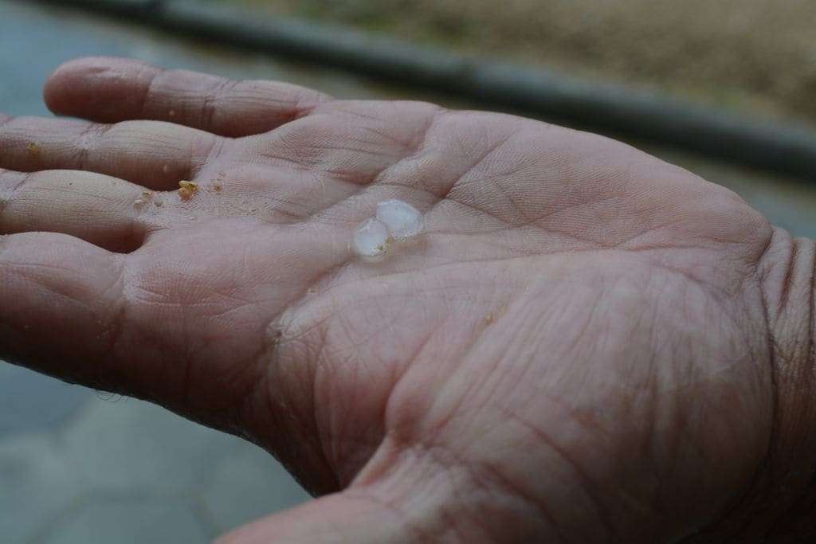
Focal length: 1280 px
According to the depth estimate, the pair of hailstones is 22.0 cm from the camera.
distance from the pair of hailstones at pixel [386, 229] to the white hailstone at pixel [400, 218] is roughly 0.5 cm
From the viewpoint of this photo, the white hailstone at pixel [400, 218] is 22.3 cm away.
